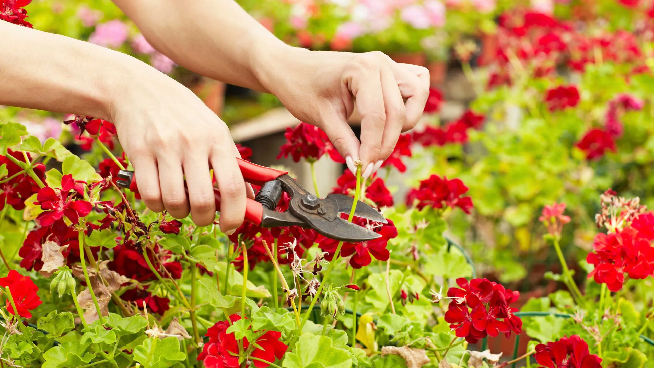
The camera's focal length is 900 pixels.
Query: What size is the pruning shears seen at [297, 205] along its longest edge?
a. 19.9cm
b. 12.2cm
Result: a
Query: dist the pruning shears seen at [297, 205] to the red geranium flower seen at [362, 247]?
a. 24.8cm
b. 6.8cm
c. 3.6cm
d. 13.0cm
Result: b
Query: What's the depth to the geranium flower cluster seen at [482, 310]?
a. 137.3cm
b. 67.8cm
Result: b
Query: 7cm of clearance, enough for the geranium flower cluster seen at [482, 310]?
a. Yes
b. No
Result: a
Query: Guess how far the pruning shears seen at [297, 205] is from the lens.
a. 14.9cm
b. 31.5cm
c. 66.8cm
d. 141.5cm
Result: c
